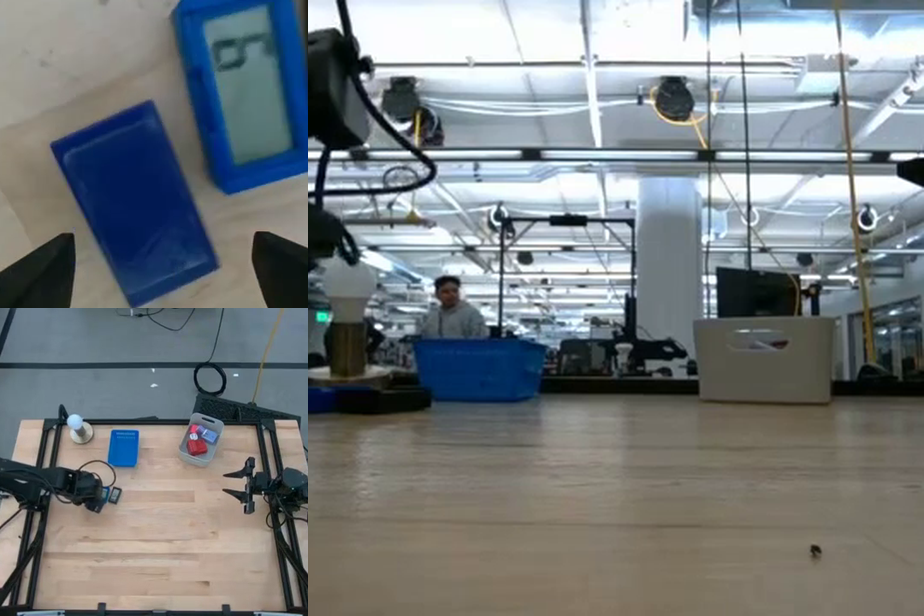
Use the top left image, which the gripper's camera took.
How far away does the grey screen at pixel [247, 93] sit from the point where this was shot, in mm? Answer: The camera is 121 millimeters from the grey screen at pixel [247, 93].
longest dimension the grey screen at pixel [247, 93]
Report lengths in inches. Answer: It measures roughly 2.0 inches.
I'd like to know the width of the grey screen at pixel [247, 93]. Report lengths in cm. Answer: Maybe 2.2 centimeters.
